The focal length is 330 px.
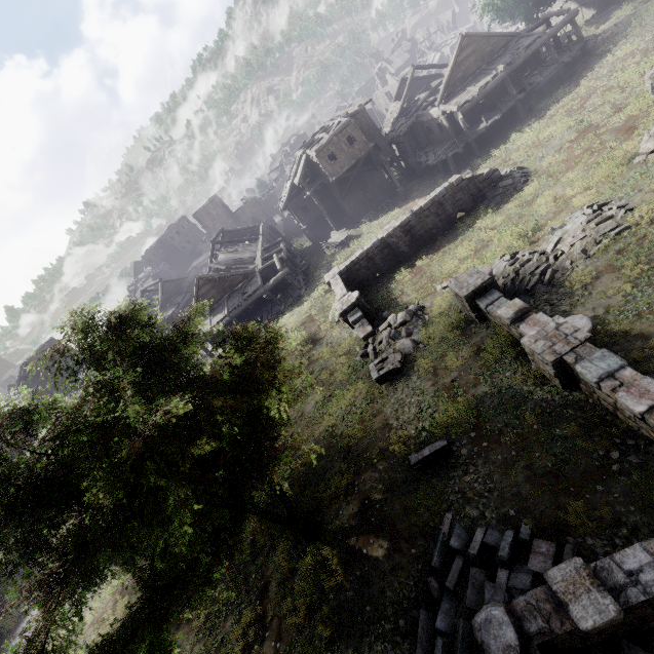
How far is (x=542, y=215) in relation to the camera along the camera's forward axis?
54.8 feet

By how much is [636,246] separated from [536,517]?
9889mm

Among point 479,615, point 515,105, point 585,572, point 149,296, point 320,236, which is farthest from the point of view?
point 149,296

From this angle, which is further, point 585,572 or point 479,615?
point 479,615

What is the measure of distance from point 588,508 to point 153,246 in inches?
2954

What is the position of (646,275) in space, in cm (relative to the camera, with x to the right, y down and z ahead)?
(1007, -163, 1036)

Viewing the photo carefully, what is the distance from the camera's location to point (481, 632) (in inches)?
214

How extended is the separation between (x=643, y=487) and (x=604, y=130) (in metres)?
19.4

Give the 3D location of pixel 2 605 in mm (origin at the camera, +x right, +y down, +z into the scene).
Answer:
(-20117, 17226, 20365)

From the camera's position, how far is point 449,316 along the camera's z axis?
1559 centimetres

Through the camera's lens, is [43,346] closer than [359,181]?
No

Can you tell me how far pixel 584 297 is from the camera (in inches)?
459

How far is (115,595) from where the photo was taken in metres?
13.7

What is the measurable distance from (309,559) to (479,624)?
6069 mm

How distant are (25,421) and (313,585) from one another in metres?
8.95

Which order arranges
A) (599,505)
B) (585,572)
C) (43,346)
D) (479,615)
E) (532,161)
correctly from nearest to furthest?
(585,572), (479,615), (599,505), (532,161), (43,346)

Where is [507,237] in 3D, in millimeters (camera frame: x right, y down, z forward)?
(9082, -4507, 16526)

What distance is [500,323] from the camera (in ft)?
40.7

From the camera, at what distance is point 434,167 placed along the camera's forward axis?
34.5 meters

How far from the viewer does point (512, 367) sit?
1144 centimetres

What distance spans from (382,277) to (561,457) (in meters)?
16.3

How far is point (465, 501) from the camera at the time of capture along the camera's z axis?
9.15 m

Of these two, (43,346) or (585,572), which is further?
(43,346)
